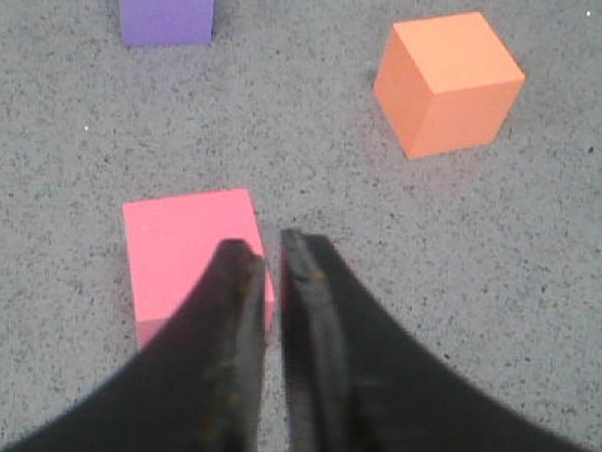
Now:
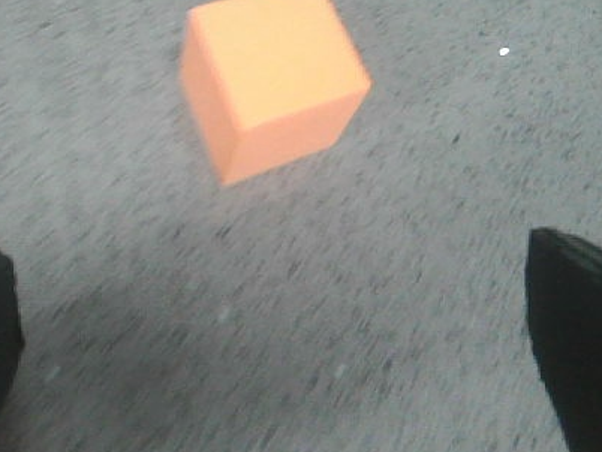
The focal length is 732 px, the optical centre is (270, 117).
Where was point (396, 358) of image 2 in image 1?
[550, 284]
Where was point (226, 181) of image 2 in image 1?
[410, 156]
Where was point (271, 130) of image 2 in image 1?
[453, 99]
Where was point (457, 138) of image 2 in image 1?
[591, 149]
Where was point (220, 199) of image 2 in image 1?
[407, 167]
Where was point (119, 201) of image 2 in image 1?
[333, 159]
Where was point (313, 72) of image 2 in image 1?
[483, 62]
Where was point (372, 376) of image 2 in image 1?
[531, 295]
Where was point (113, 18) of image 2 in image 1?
[325, 51]
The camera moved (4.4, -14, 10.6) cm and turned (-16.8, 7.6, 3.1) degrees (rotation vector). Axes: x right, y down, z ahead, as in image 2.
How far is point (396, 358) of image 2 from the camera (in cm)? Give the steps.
In image 1: (550, 284)
Lens distortion: small
Corrected for the turn = (550, 284) rotated by (16.8, -7.6, -3.1) degrees = (441, 52)
Disparity in y = 52 - 358 = -306 px
Pixels from centre = 52 - 117 = -65 px
Depth = (focal length * move down - pixels from centre * move ahead) / disparity = (732 * (-14) - (-65) * 10.6) / (-306) = (-10248 - (-689)) / (-306) = -9559 / (-306) = 31.2 cm
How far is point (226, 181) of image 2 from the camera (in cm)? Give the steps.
In image 1: (410, 156)
Lens distortion: small
Corrected for the turn = (410, 156) rotated by (16.8, -7.6, -3.1) degrees = (309, -66)
Disparity in y = -66 - 181 = -247 px
Pixels from centre = -66 - 117 = -183 px
Depth = (focal length * move down - pixels from centre * move ahead) / disparity = (732 * (-14) - (-183) * 10.6) / (-247) = (-10248 - (-1939.8)) / (-247) = -8308.2 / (-247) = 33.6 cm
